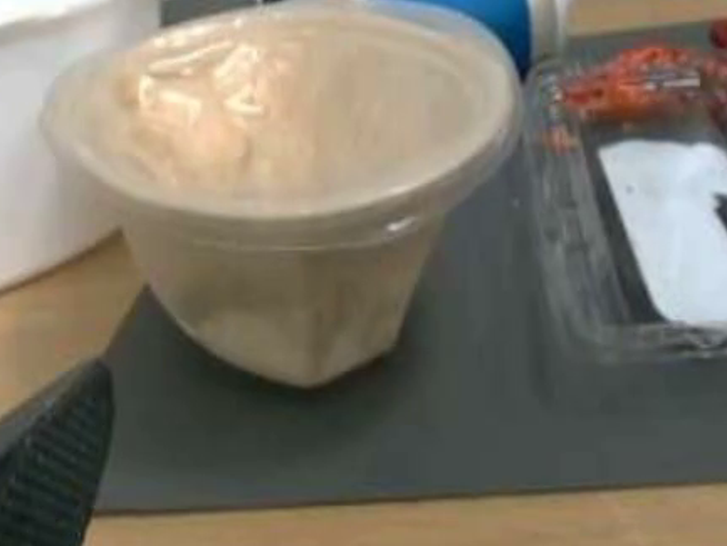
1. Of the surface at <455, 259> and the surface at <410, 479>, which one is farther from the camera?
A: the surface at <455, 259>
B: the surface at <410, 479>
A
2. What's the length of the vector from the surface at <719, 37> to the surface at <455, 259>?
A: 9 inches
B: 18 inches
A
3. Report the point-to-point distance between the surface at <603, 84> and the surface at <410, 479>.
A: 9 inches
B: 6 inches
A
4. What's the depth to the surface at <603, 84>?
A: 25 inches
B: 16 inches
B
